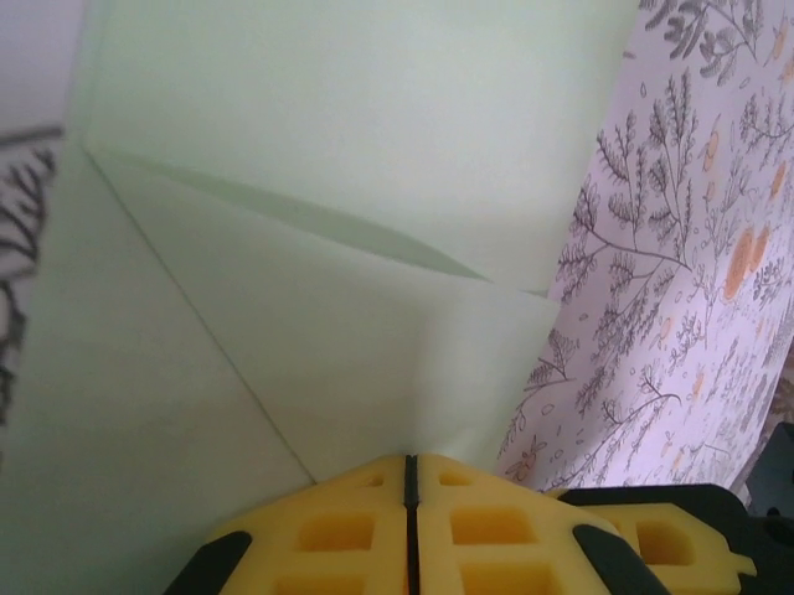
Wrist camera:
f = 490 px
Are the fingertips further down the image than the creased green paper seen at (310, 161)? Yes.
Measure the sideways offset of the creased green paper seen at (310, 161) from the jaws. Left 0.5 inches.
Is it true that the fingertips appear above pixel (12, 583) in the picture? Yes.
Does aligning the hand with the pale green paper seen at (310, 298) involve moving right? No.
